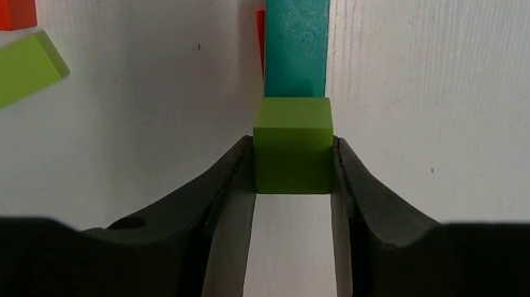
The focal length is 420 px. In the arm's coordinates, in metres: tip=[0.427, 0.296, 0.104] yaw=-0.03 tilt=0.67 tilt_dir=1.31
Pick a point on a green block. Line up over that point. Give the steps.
Green block: pixel (294, 128)
Spot straight below the gripper: (294, 146)
Error right in the image ≈ -0.001 m
Error up in the image ≈ 0.012 m
Image right, in the arm's axes = (cos(yaw), sin(yaw)) = (cos(-0.03), sin(-0.03)) = (1.000, -0.030)
Image up, in the arm's axes = (-sin(yaw), cos(yaw)) = (0.030, 1.000)
Move = error right · image right + error up · image up = -0.001 · (1.000, -0.030) + 0.012 · (0.030, 1.000) = (-0.001, 0.012) m
Target = tip + move = (0.427, 0.296) + (-0.001, 0.012) = (0.426, 0.308) m
Length of the move = √((-0.001)² + 0.012²) = 0.012 m
Lined up already (within 0.02 m)? 0.012 < 0.02, so yes
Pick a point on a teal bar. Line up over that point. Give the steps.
Teal bar: pixel (296, 15)
Spot straight below the gripper: (294, 146)
Error right in the image ≈ 0.005 m
Error up in the image ≈ 0.045 m
Image right, in the arm's axes = (cos(yaw), sin(yaw)) = (cos(-0.03), sin(-0.03)) = (1.000, -0.030)
Image up, in the arm's axes = (-sin(yaw), cos(yaw)) = (0.030, 1.000)
Move = error right · image right + error up · image up = 0.005 · (1.000, -0.030) + 0.045 · (0.030, 1.000) = (0.006, 0.045) m
Target = tip + move = (0.427, 0.296) + (0.006, 0.045) = (0.433, 0.341) m
Length of the move = √(0.006² + 0.045²) = 0.045 m
Lined up already (within 0.02 m)? 0.045 ≥ 0.02, so no
